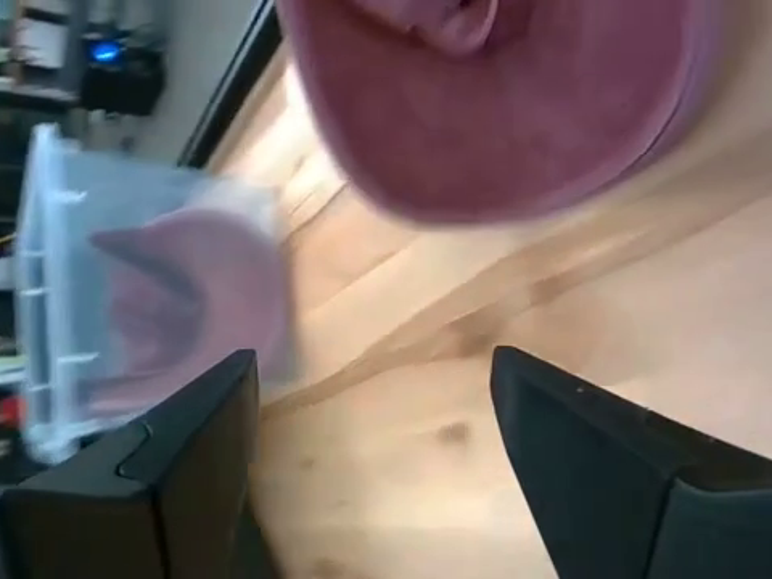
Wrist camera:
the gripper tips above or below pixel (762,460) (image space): above
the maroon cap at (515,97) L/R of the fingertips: right
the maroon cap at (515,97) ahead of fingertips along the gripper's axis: 5.0in
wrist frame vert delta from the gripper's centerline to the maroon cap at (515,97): 2.1in up
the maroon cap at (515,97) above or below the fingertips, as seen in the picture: above
